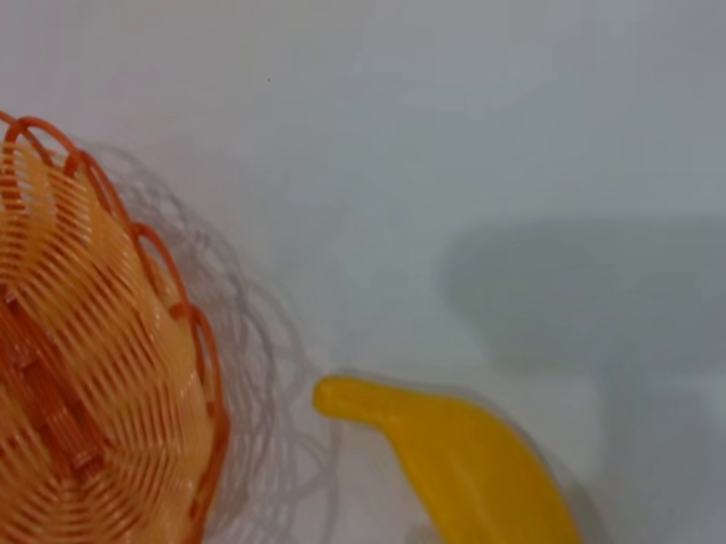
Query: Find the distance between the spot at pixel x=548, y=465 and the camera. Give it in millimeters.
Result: ~208mm
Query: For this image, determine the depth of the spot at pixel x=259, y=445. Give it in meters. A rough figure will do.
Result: ~0.22m
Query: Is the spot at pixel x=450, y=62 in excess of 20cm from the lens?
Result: Yes
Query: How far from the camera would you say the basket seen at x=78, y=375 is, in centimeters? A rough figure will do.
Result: ~23cm
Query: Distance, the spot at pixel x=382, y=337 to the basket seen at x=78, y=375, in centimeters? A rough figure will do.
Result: ~10cm
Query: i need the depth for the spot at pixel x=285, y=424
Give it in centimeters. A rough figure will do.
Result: ~22cm
